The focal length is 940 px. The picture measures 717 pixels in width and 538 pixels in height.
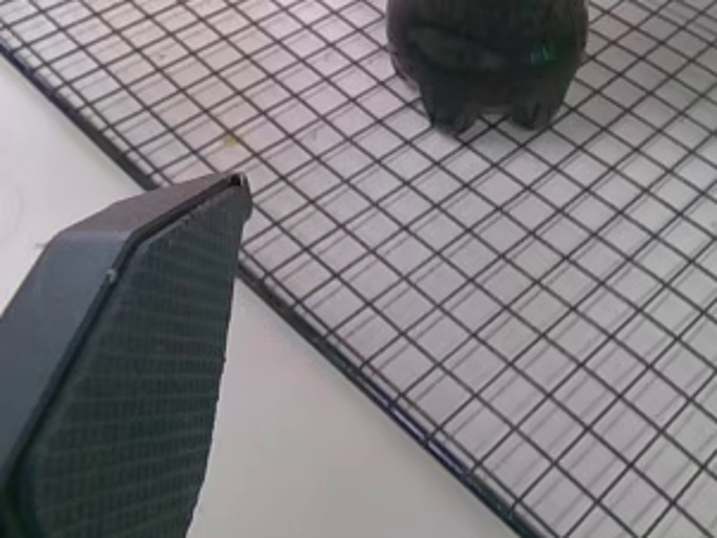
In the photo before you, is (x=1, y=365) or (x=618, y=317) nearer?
(x=1, y=365)

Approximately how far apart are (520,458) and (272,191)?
0.11 m

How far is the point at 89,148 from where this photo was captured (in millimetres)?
301

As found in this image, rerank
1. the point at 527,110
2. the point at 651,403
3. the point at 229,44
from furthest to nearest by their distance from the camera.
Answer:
the point at 229,44 → the point at 527,110 → the point at 651,403

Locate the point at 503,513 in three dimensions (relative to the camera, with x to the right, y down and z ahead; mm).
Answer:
(35, 57, 228)

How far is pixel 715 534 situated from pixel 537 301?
0.254 feet

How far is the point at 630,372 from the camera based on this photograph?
251 mm

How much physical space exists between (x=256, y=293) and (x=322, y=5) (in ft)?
0.43

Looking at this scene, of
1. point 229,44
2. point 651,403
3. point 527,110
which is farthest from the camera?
point 229,44

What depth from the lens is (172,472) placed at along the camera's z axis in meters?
0.08

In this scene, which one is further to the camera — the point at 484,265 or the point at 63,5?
the point at 63,5

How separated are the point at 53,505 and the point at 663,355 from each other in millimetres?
214

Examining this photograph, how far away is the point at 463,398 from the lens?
248 millimetres

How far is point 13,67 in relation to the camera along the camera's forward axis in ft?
1.07

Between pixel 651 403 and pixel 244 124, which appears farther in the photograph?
pixel 244 124

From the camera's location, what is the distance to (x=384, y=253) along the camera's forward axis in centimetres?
27.8

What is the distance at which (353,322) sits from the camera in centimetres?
26.2

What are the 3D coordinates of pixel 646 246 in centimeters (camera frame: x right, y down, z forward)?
(8.6, -0.6, 27.6)

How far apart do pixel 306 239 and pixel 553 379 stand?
0.269 ft

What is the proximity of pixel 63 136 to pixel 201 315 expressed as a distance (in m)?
0.23

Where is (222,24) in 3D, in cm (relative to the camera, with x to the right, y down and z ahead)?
(-4.8, -8.8, 33.9)

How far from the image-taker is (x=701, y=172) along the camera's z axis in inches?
11.50

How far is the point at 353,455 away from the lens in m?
0.24
